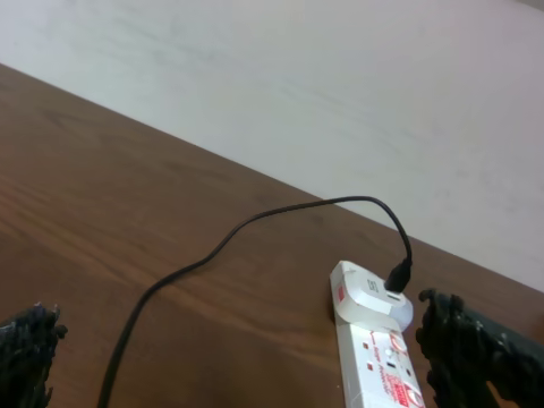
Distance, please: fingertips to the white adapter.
10.9 inches.
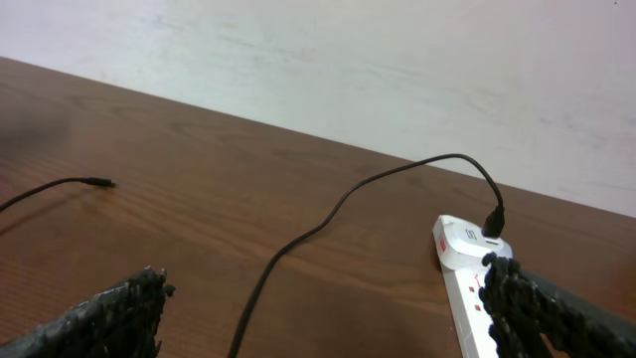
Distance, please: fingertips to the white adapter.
11.0 inches.
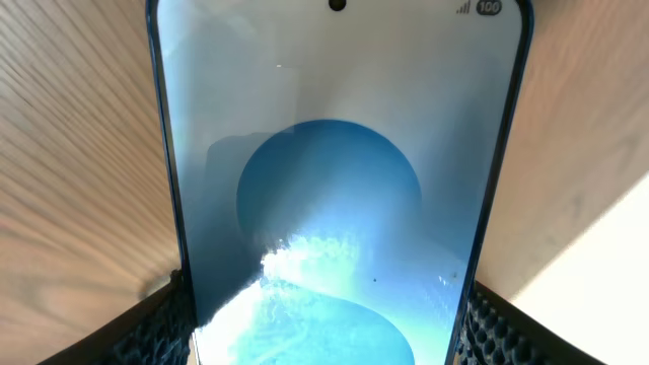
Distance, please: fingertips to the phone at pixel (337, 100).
2.2 inches.
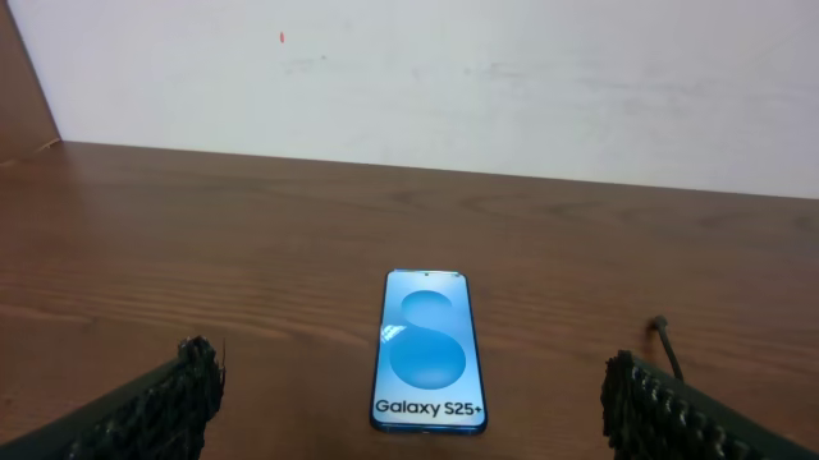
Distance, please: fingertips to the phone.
7.9 inches.
